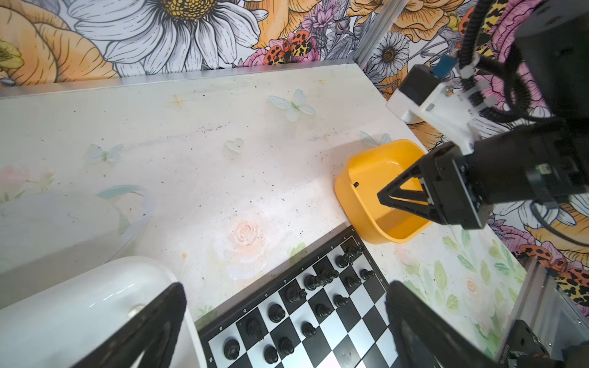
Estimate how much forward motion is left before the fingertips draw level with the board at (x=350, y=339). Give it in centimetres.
About 10.1 centimetres along the axis.

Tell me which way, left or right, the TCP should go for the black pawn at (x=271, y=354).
Looks like left.

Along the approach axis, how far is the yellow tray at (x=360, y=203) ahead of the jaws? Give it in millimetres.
About 225 millimetres.

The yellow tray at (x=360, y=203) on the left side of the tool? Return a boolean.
False

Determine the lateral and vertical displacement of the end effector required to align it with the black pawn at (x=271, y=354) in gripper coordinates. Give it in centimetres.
Move the gripper 1.8 centimetres left and 19.9 centimetres down.

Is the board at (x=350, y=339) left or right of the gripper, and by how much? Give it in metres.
About 0.091 metres right.

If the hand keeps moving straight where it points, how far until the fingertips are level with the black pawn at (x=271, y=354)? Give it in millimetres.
Roughly 70 millimetres.

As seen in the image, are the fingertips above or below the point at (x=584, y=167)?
The fingertips appear below the point at (x=584, y=167) in the image.

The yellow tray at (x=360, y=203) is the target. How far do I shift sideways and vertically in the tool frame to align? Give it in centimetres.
Move 12.5 centimetres right and 10.2 centimetres down.

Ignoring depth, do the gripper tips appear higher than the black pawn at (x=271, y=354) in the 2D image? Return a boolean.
True.

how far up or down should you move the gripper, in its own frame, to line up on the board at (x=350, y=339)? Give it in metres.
For the arm to point straight at the board at (x=350, y=339), its up/down shift in the gripper's frame is 0.231 metres down.

